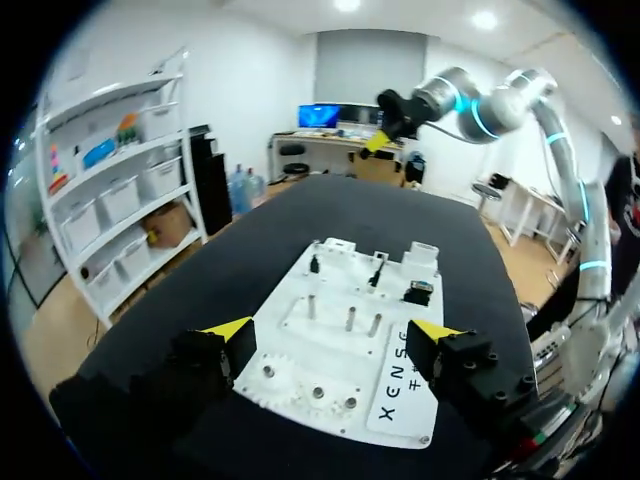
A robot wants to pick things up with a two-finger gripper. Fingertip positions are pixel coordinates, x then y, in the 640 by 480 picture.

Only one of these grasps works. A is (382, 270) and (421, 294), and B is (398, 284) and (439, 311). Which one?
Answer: B

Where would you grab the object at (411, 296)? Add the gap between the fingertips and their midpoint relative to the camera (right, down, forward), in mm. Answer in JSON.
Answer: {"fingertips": [[398, 289], [434, 309]], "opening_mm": 63, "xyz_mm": [125, 79, 280]}

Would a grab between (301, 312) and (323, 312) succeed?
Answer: Yes

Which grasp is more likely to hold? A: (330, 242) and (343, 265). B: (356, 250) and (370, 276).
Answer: A

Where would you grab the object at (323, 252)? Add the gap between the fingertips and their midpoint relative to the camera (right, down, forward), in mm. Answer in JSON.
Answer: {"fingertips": [[314, 250], [359, 257]], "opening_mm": 84, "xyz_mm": [13, 17, 381]}

